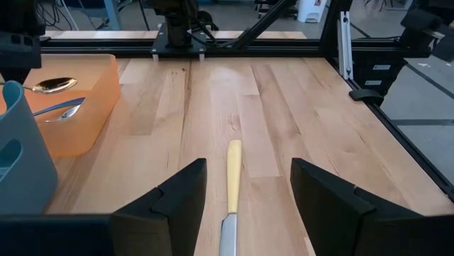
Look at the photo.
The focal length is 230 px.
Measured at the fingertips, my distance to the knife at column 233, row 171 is 0.187 m.
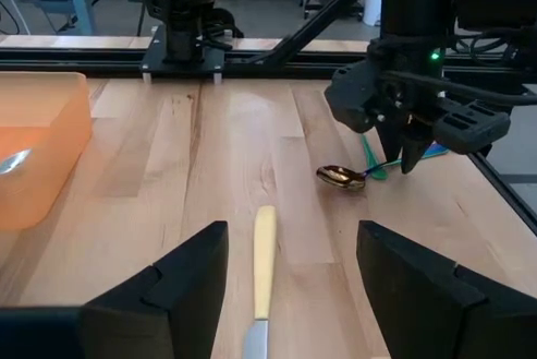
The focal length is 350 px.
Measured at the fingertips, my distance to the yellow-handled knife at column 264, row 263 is 0.185 m.
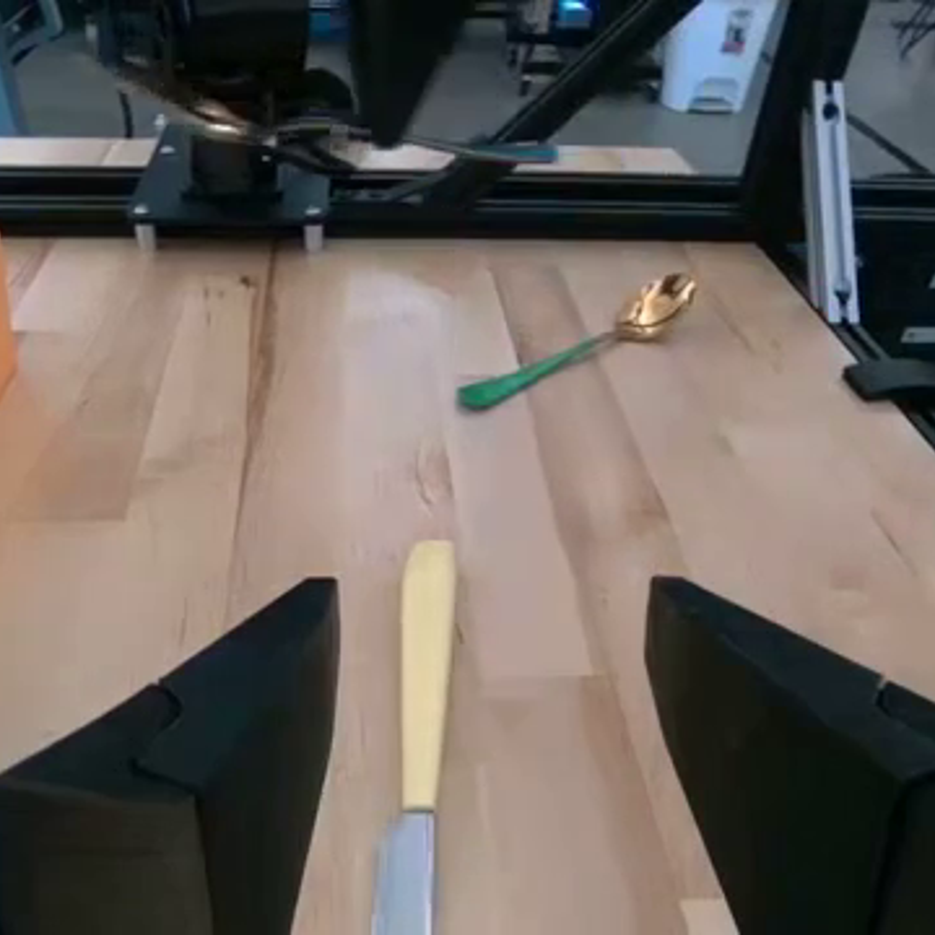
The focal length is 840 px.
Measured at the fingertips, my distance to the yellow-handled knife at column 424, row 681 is 0.185 m.
